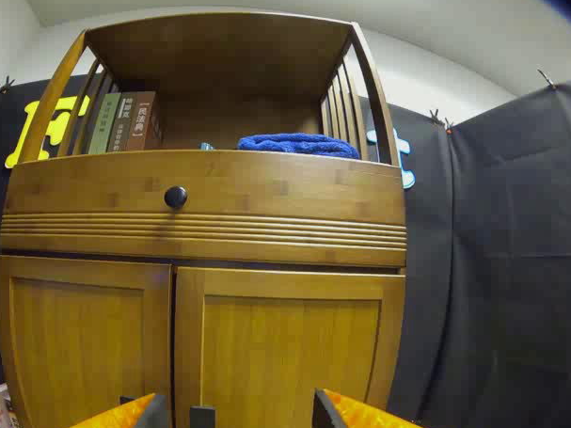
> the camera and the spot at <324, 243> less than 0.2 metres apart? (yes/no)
No
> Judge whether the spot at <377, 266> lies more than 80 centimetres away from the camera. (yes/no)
No
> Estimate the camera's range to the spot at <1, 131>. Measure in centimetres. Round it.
Roughly 65 centimetres
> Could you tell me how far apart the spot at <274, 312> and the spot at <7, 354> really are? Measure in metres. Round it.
Roughly 0.38 metres
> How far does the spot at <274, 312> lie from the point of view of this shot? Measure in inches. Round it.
Roughly 12 inches
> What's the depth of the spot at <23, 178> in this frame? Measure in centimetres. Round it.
Roughly 30 centimetres
